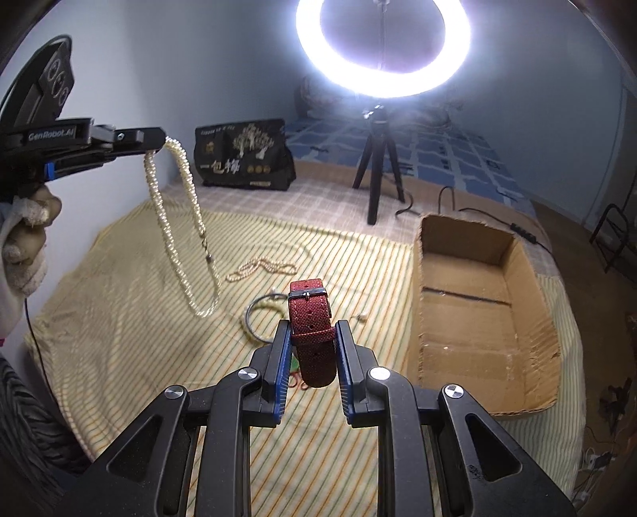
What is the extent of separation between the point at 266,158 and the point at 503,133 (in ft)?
5.114

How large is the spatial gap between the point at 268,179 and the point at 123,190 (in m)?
0.374

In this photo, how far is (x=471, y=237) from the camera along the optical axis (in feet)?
1.013

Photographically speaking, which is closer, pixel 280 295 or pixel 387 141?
pixel 280 295

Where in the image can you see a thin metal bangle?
[251, 318]

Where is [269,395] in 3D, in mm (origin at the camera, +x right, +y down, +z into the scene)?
(-14, 43, 71)

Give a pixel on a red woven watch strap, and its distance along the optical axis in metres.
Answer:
(311,318), 0.107 metres

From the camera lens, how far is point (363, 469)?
0.523 ft

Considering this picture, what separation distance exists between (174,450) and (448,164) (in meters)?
0.868

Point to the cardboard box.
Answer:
(530,318)

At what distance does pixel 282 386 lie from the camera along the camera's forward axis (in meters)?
0.076

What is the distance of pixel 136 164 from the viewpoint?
457 millimetres

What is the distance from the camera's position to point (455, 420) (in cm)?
5.1

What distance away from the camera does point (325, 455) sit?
17.3 cm

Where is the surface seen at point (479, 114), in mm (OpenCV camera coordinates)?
(1032, -933, 1048)

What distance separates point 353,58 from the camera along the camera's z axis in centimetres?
27.3

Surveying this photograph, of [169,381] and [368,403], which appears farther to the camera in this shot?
[169,381]

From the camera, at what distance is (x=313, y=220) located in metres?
0.416

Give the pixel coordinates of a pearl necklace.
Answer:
[181,223]

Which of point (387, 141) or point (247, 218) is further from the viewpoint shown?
point (247, 218)

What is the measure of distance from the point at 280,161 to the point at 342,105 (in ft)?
2.499

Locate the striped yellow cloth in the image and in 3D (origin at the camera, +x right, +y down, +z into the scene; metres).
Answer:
(120, 318), at (-0.289, 0.081, 0.276)
